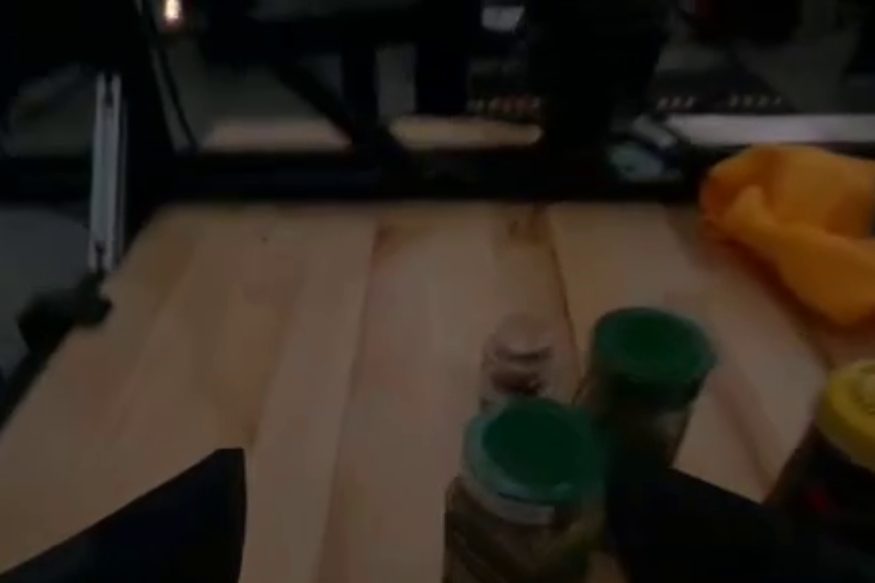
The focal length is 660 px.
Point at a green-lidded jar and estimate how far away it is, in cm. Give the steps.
Position in the image: (523, 497)
Opposite edges: (447, 510), (589, 551)
Apparent size = √((589 − 447)² + (551 − 510)²) = 148 px
Actual size ≈ 4.9 cm
Distance from the camera = focal length × actual size ÷ apparent size = 660 × 4.9 ÷ 148 = 21.9 cm
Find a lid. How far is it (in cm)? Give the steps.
Position in the image: (653, 349)
Opposite edges: (599, 322), (707, 373)
Apparent size = √((707 − 599)² + (373 − 322)²) = 119 px
Actual size ≈ 4.2 cm
Distance from the camera = focal length × actual size ÷ apparent size = 660 × 4.2 ÷ 119 = 23.3 cm
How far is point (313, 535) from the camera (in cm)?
30.9
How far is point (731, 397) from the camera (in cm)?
36.2
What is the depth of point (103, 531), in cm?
7.5
